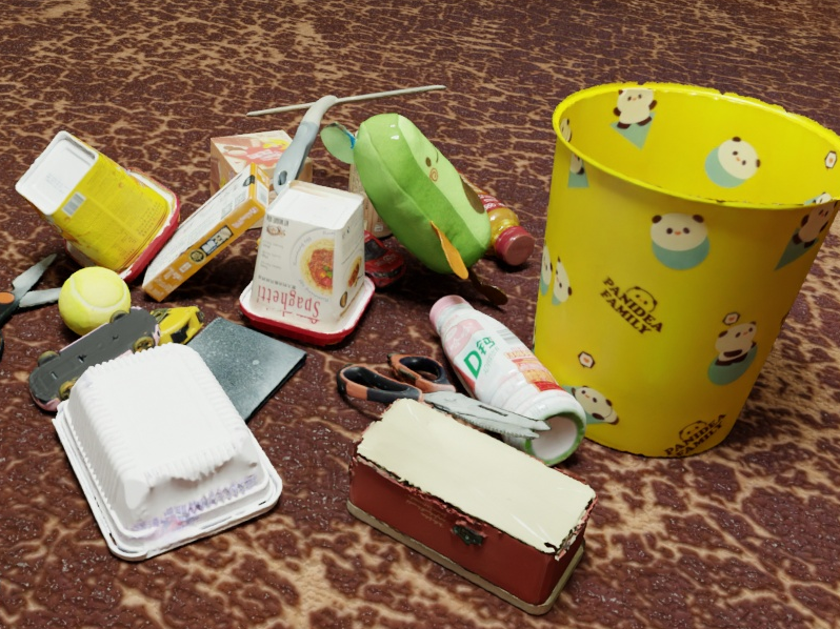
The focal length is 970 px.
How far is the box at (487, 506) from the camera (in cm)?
70.5
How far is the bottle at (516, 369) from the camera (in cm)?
84.3
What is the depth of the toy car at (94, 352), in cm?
83.1
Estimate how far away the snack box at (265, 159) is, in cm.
111.6
